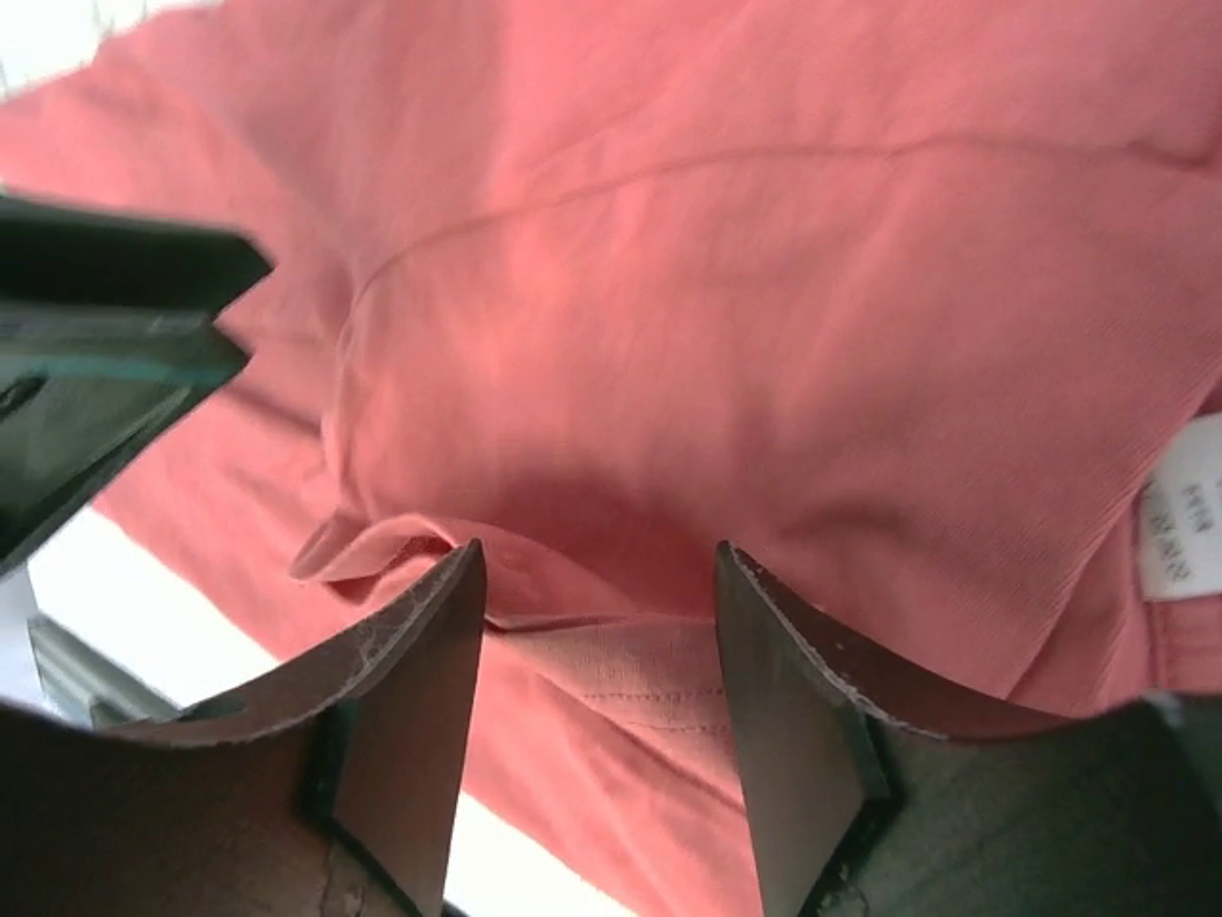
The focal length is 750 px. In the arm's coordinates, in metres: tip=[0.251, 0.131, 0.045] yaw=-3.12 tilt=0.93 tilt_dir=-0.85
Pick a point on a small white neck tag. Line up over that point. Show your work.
Small white neck tag: at (1184, 505)
Where the gripper would land: (685, 528)
Error right in the picture ≈ 0.089 m
Error up in the picture ≈ 0.021 m
Picture right, in the arm's axes = (cos(yaw), sin(yaw)) = (cos(-3.12), sin(-3.12)) = (-1.000, -0.022)
Picture up, in the arm's axes = (-sin(yaw), cos(yaw)) = (0.022, -1.000)
Move = error right × picture right + error up × picture up = 0.089 × (-1.000, -0.022) + 0.021 × (0.022, -1.000) = (-0.089, -0.023) m
Goal = tip + move = (0.251, 0.131) + (-0.089, -0.023) = (0.162, 0.108) m
Distance to move = √((-0.089)² + (-0.023)²) = 0.092 m
Lined up before moving (within 0.02 m)? 0.092 ≥ 0.02, so no
